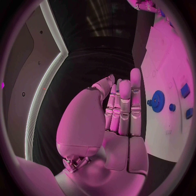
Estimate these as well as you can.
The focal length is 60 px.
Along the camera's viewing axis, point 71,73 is 0.95 metres out.
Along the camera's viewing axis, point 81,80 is 0.85 metres out.
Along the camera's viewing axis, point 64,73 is 1.01 metres out.
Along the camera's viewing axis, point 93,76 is 0.83 metres out.
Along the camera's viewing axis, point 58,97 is 0.84 metres out.
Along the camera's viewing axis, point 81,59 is 1.05 metres out.
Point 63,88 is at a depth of 0.87 metres.
